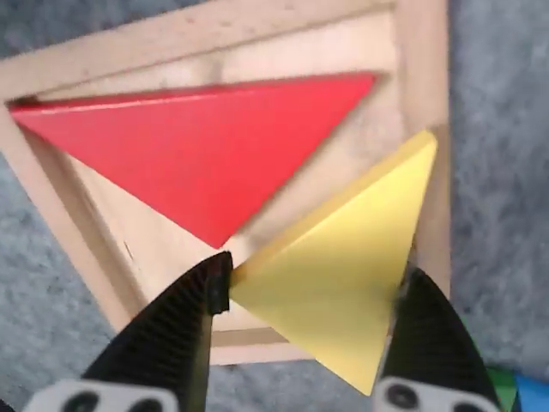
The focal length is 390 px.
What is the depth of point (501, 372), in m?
0.153
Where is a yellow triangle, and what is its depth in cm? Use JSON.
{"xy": [322, 283], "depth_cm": 10.8}
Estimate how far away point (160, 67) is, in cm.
10.5
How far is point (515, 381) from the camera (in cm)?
15.0
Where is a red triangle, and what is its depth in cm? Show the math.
Position in the image: (204, 154)
Endpoints: (191, 89), (206, 241)
Size in pixels = sqrt((206 - 191)^2 + (241 - 89)^2) = 153 px
True size: about 4.7 cm
Distance = focal length * true size / size in pixels = 390 * 4.7 / 153 = 12.0 cm
